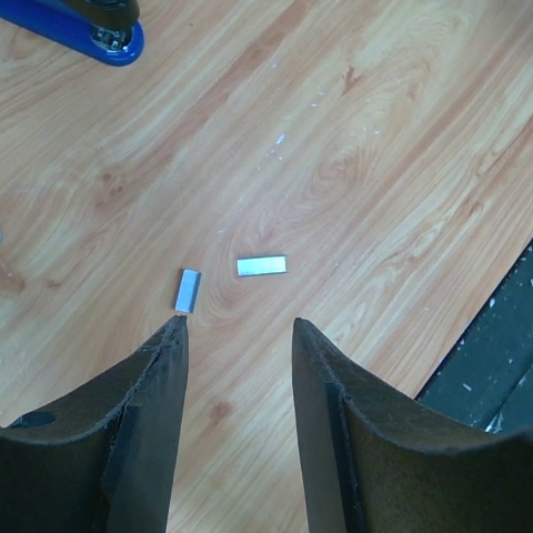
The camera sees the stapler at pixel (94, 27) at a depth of 0.304 meters.
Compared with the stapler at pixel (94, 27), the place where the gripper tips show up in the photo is lower.
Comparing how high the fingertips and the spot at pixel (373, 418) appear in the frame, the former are higher.
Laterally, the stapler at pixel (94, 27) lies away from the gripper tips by 0.094 meters to the left.
